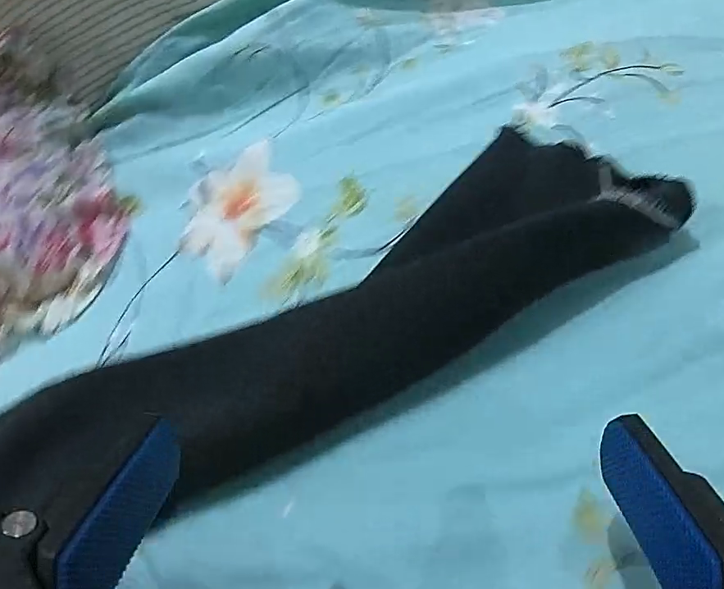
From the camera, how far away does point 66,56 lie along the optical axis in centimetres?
38.6

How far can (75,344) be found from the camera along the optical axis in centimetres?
36.0

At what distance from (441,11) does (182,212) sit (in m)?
0.252

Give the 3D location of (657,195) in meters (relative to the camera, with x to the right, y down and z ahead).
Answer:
(0.111, -0.037, 0.164)

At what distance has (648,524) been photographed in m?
0.083

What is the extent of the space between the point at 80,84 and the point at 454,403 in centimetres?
45.7

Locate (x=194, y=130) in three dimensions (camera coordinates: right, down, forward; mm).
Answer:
(-145, -139, 403)

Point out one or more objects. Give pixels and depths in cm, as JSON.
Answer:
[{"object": "floral bedspread", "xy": [722, 305], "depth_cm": 15.4}]

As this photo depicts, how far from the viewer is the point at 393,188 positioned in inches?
10.82

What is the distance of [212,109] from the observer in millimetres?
394

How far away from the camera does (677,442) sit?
0.142 meters

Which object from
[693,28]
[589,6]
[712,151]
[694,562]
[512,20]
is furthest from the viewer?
[512,20]

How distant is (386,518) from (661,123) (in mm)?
218

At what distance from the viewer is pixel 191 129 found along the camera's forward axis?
1.326ft

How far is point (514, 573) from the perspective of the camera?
0.148 meters

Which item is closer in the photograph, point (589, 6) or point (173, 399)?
point (173, 399)

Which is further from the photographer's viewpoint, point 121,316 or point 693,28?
point 121,316

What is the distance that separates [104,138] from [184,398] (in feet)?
1.043
